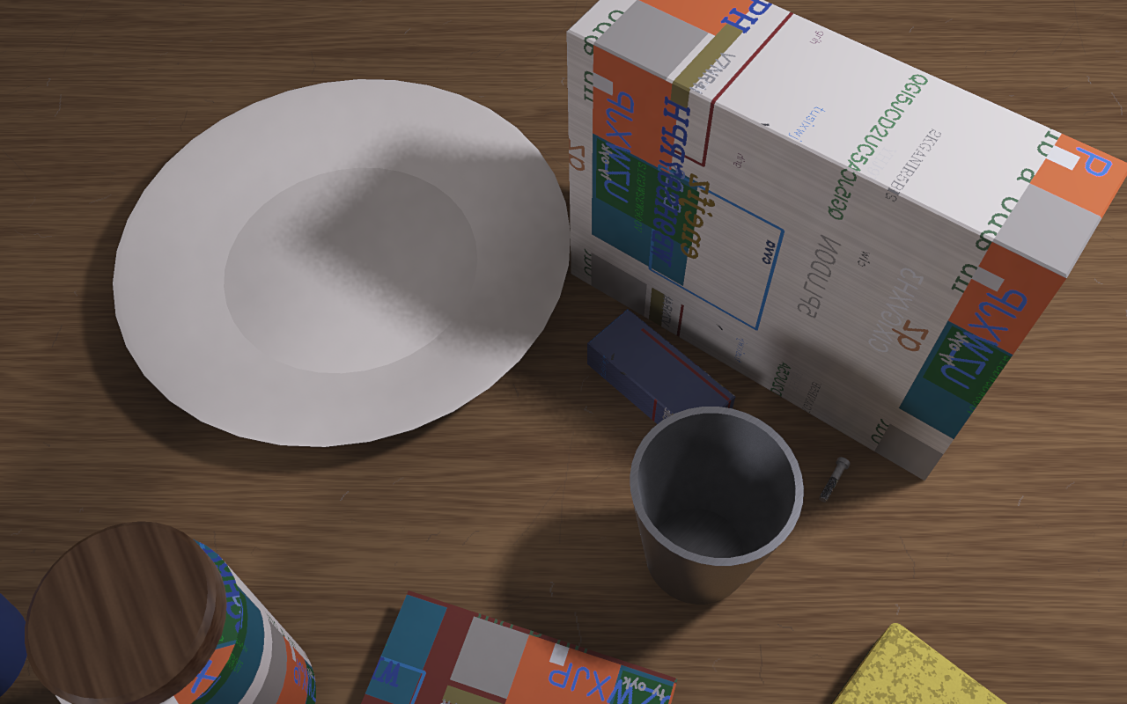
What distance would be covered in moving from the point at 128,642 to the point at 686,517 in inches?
9.63

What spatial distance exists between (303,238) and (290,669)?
247mm

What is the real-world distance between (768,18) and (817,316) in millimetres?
124

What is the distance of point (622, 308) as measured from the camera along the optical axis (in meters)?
0.529

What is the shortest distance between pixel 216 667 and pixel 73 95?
1.413ft

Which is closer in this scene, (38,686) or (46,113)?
(38,686)

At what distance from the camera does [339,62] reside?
626 millimetres

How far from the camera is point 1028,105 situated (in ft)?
1.962

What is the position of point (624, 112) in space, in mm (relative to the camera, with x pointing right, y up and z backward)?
(25, 97, -414)

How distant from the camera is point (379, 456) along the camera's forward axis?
488 mm

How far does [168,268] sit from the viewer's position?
1.740 ft

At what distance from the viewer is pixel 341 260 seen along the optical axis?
54.3 cm

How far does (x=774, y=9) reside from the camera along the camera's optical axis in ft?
1.324

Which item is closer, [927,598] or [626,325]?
[927,598]

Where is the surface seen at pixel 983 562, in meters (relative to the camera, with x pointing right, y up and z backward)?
(0.188, -0.094, -0.456)

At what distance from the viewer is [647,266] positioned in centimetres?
48.8

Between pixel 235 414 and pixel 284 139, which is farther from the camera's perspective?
pixel 284 139

